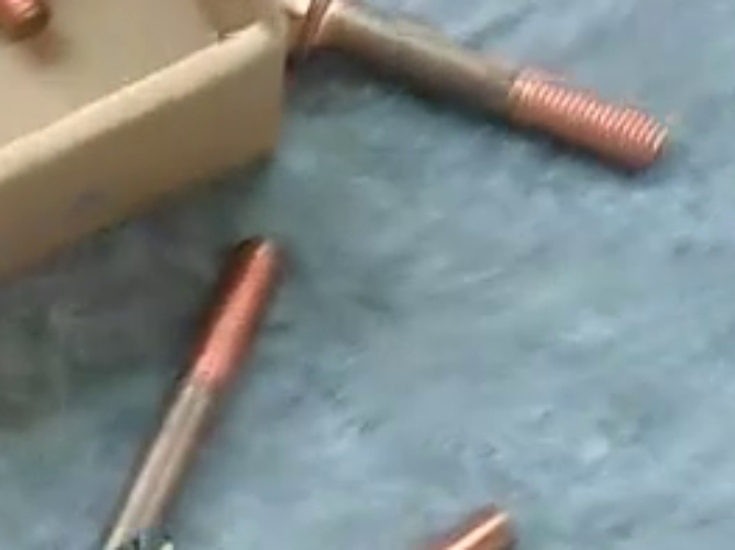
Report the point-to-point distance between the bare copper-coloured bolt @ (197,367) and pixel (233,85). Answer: approximately 5.2 centimeters
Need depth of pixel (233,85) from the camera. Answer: approximately 19.6 centimeters
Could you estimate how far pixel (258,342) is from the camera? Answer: approximately 23.1 centimeters
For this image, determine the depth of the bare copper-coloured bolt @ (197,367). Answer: approximately 22.1 centimeters
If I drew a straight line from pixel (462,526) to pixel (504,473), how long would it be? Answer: approximately 1.3 centimeters
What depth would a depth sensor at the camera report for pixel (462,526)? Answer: approximately 22.2 centimeters
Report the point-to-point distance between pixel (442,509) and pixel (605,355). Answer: approximately 4.0 centimeters
